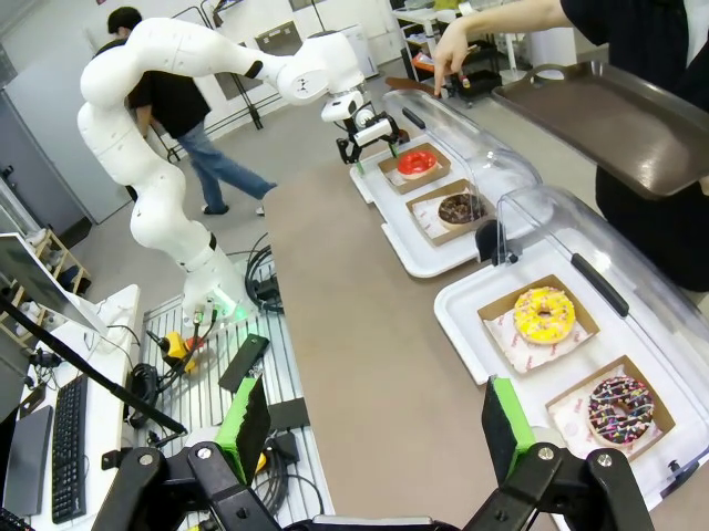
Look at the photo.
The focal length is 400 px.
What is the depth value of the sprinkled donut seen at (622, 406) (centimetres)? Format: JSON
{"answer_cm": 40.6}
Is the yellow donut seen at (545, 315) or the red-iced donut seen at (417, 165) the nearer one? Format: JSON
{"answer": "yellow donut"}
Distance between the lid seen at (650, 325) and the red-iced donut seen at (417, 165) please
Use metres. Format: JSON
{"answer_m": 0.608}
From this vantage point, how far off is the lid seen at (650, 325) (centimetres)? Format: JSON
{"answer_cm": 48.5}
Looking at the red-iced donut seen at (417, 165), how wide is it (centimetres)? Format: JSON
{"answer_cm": 9.1}
